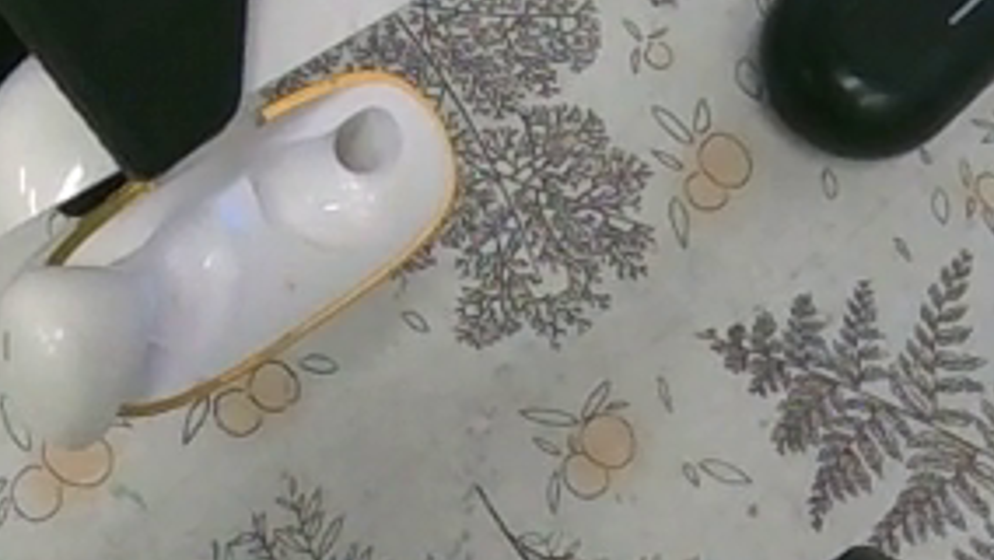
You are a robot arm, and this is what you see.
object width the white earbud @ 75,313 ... 0.014 m
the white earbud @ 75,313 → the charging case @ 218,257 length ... 0.018 m
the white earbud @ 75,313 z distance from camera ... 0.153 m
